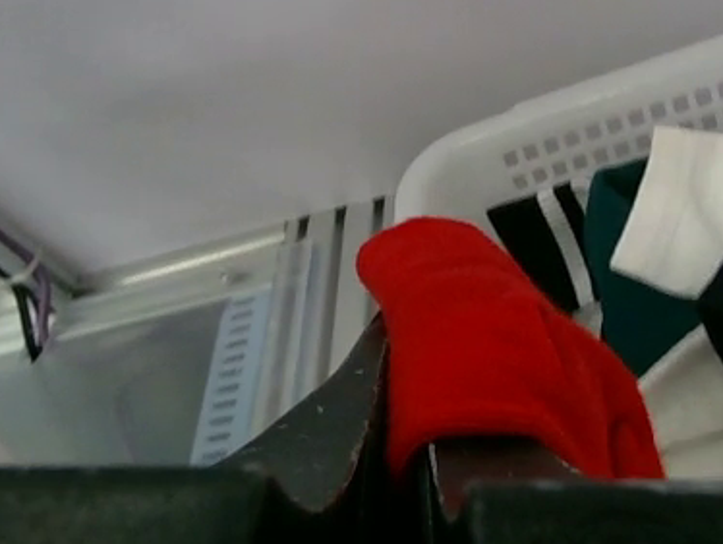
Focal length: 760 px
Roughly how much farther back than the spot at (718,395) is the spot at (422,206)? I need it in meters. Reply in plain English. The depth gap between the spot at (718,395) and the farther spot at (422,206) is 0.092 metres.
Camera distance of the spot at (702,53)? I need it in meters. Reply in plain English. Looking through the camera, the spot at (702,53) is about 0.321 metres away.
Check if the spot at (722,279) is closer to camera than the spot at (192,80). yes
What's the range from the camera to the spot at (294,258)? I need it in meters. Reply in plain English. The photo places the spot at (294,258) at a depth of 0.527 metres.
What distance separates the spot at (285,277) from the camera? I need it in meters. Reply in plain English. In camera coordinates, the spot at (285,277) has a depth of 0.519 metres.
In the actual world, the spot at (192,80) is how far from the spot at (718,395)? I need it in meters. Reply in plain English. The Euclidean distance from the spot at (192,80) to the spot at (718,395) measures 0.342 metres.
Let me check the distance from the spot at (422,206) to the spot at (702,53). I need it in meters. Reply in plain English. The distance from the spot at (422,206) to the spot at (702,53) is 0.144 metres.
